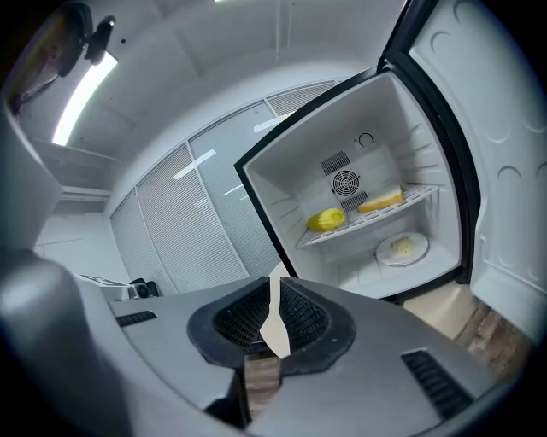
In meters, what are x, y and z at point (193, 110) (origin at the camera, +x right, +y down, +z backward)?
(-1.120, -1.466, -1.319)

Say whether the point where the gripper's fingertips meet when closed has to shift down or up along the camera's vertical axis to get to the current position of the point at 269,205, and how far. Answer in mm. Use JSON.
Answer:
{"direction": "up", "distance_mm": 78}

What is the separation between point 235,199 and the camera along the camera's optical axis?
1.317m

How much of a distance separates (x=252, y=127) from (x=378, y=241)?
61.81 inches

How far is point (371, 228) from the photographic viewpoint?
36.2cm

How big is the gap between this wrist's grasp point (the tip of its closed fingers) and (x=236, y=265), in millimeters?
1384

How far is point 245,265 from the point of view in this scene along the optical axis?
132.9 centimetres

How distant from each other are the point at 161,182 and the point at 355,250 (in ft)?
6.971

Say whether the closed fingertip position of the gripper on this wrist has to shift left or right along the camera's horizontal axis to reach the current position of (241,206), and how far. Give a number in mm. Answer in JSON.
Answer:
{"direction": "left", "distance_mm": 333}

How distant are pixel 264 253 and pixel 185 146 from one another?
5.422 feet

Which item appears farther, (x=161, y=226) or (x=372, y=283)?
(x=161, y=226)

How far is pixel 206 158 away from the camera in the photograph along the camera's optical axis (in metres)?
1.335

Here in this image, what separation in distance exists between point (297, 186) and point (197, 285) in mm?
1712

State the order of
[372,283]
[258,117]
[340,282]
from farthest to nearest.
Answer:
[258,117]
[340,282]
[372,283]

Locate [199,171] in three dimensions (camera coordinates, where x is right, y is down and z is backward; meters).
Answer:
(-0.871, -0.522, -1.341)

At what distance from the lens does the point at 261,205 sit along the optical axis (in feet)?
0.967

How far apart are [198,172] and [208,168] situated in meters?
0.140

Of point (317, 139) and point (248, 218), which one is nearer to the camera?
point (317, 139)

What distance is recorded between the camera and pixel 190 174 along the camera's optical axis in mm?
1347

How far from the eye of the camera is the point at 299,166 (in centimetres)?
42.2

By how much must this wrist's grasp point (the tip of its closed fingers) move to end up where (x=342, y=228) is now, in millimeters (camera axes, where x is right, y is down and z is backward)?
(161, -25, -165)

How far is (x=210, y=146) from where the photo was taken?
1.331 metres

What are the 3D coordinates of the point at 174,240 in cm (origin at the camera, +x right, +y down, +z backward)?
(-124.8, 30.9, -137.4)

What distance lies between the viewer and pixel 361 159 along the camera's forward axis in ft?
1.086

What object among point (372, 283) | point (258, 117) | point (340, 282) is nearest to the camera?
point (372, 283)

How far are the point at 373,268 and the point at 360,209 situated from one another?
175 mm

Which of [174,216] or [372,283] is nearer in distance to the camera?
[372,283]
